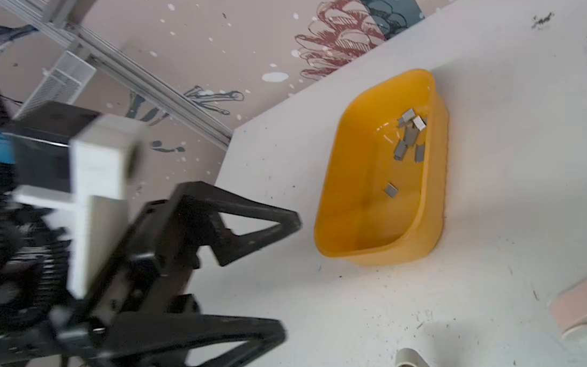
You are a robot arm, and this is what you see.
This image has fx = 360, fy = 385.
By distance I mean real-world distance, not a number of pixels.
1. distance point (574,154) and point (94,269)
39.9 centimetres
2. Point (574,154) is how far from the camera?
31.0 centimetres
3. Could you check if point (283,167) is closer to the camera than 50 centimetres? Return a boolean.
false
